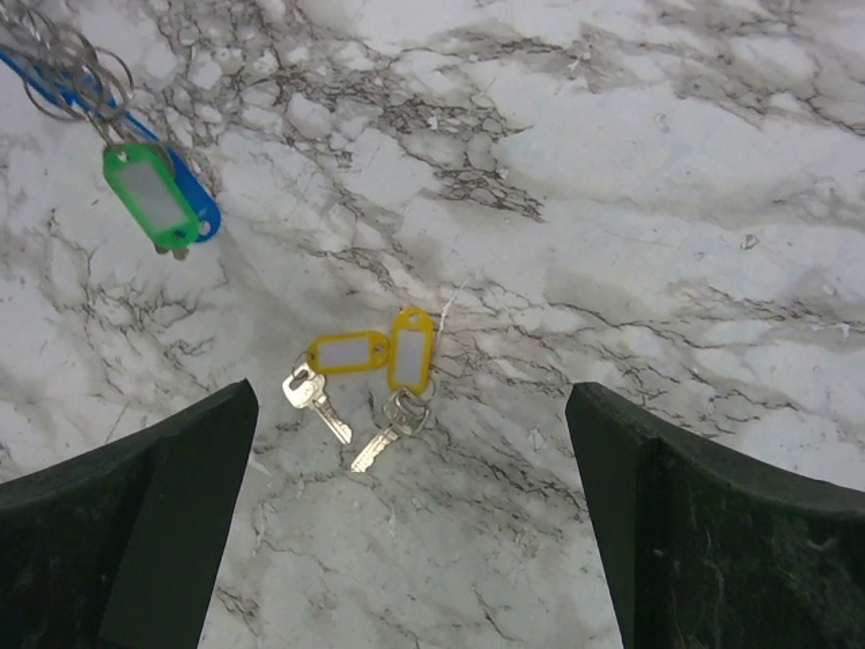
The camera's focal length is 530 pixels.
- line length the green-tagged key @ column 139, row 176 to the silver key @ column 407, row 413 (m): 0.165
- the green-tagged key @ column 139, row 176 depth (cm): 20.9
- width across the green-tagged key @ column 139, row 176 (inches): 0.8
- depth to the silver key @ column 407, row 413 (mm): 283
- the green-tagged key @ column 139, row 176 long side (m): 0.050
